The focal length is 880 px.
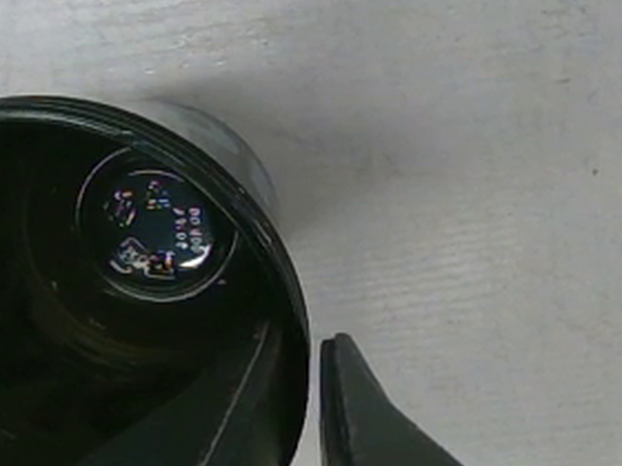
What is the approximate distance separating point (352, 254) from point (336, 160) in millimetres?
27

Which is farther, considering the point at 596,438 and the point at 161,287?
the point at 596,438

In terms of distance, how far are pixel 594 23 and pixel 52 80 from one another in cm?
14.4

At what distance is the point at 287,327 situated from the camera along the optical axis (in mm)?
146

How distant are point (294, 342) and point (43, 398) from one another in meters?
0.07

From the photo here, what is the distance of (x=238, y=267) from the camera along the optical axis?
0.757ft

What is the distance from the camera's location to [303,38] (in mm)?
230

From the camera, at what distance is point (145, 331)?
0.726 feet

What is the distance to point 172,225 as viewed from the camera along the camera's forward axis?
0.751ft

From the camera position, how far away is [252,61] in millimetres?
232

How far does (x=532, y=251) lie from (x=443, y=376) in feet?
0.15

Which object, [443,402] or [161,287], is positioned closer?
[161,287]

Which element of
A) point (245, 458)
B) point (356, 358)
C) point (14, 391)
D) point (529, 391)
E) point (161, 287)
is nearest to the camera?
point (245, 458)

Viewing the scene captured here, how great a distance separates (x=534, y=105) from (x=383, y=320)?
0.07 m

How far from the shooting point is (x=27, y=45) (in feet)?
0.77

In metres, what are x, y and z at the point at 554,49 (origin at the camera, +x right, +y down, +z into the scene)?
(0.064, -0.048, 0.228)

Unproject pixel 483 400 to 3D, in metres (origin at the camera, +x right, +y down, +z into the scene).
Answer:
(0.051, 0.050, 0.257)

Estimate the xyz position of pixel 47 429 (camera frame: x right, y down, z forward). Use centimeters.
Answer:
(-5.6, 4.2, 18.7)

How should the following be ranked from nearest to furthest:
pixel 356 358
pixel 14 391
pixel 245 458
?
pixel 245 458 < pixel 356 358 < pixel 14 391

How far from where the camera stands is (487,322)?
25.0cm

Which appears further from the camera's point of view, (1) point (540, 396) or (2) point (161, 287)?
(1) point (540, 396)

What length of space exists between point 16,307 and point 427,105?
116mm

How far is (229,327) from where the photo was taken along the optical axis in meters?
0.23
